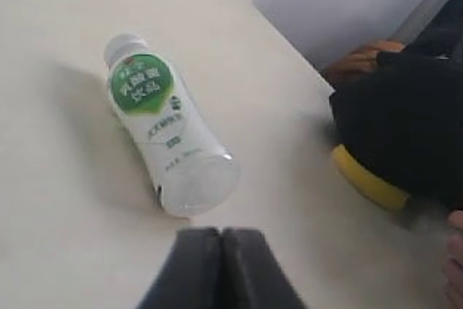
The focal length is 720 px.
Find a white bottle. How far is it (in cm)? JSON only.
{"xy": [194, 172], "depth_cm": 52.5}
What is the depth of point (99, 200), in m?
0.51
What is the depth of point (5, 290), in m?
0.39
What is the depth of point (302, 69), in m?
1.07
